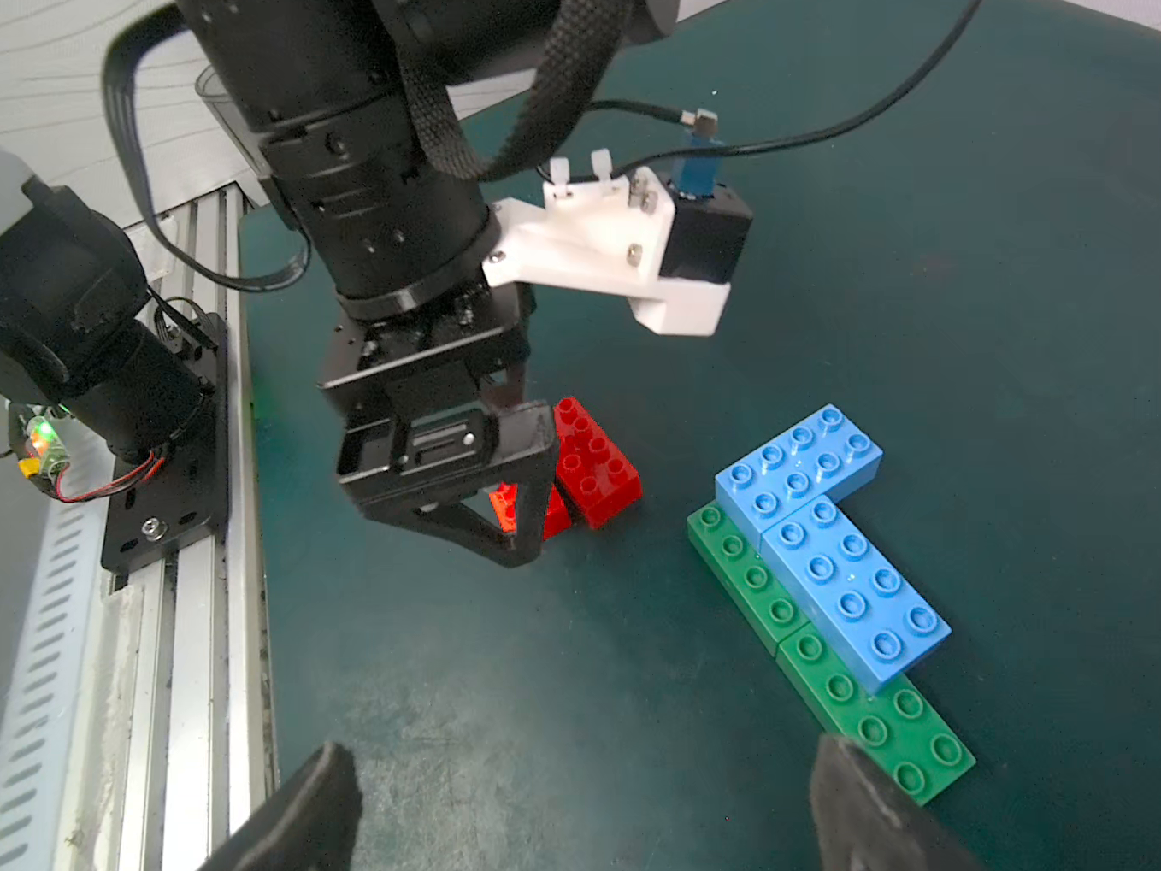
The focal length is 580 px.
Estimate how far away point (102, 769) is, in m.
0.27
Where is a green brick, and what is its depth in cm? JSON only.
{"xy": [891, 721], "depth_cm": 21.5}
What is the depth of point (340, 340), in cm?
18.8
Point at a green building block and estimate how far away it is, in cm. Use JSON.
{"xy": [731, 557], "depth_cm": 25.8}
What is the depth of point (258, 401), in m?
0.40
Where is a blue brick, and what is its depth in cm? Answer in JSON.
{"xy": [862, 603], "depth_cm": 21.7}
